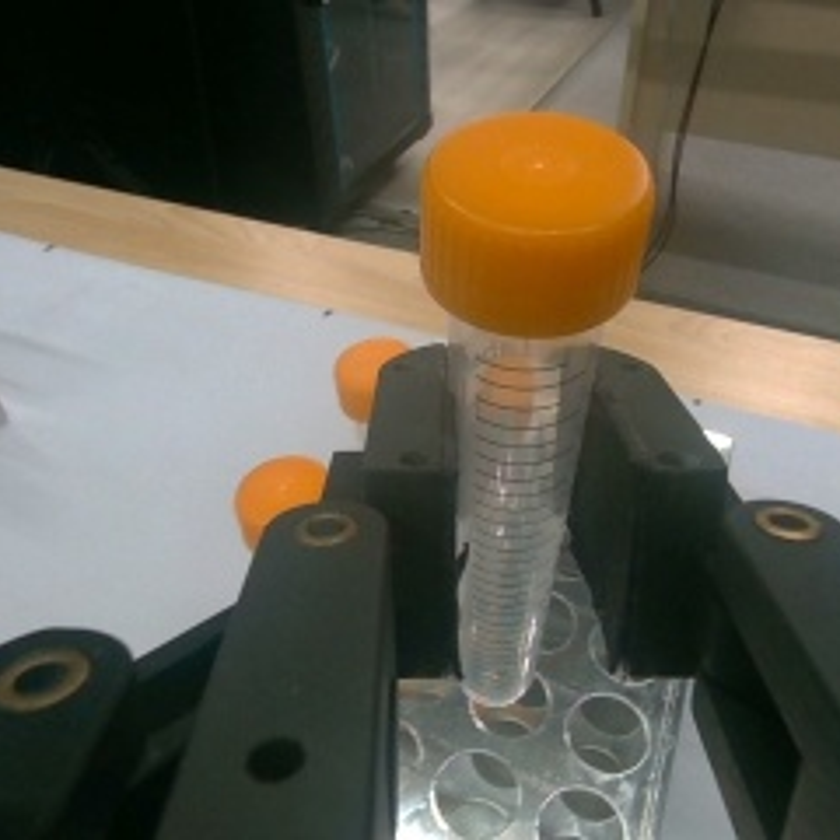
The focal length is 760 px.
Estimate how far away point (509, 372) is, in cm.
7.1
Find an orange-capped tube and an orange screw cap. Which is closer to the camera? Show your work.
Orange-capped tube: pixel (537, 183), depth ≈ 5.9 cm
Orange screw cap: pixel (281, 484), depth ≈ 15.4 cm
Comparison: 5.9 < 15.4
Closer: orange-capped tube
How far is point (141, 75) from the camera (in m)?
1.38
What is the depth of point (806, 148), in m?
1.35
